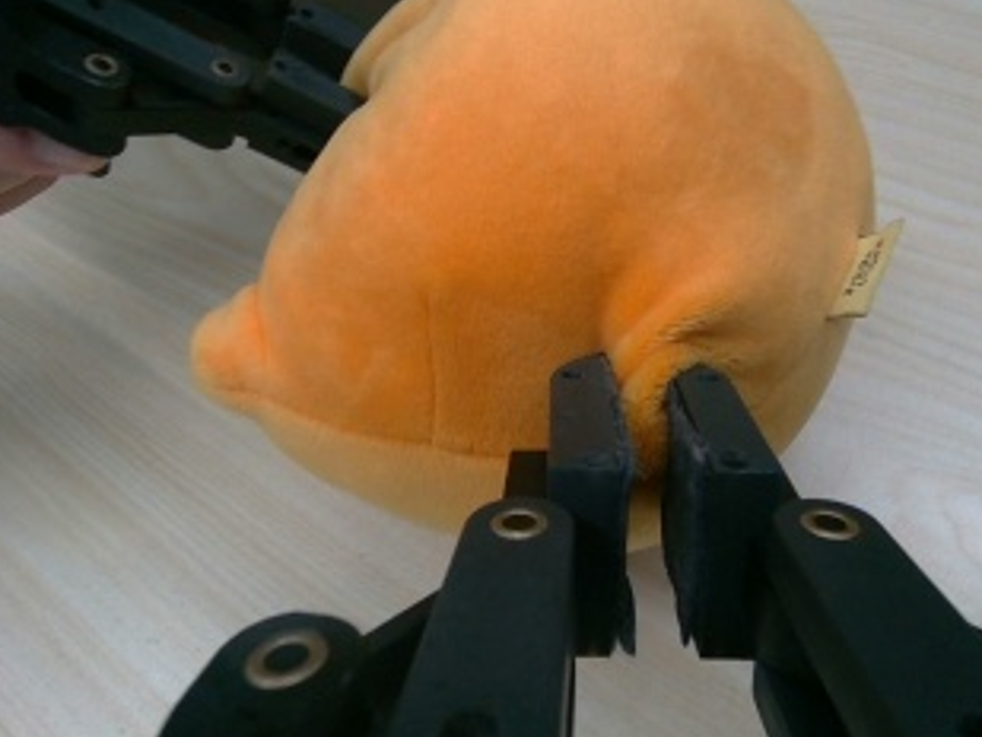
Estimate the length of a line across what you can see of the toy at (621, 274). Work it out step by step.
True size ≈ 9.2 cm
Edge pixels: (347, 118), (822, 388)
Size in pixels = √((822 − 347)² + (388 − 118)²) = 546 px
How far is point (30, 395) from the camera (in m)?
0.237
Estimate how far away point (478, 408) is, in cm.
10.8
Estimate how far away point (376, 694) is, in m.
0.060
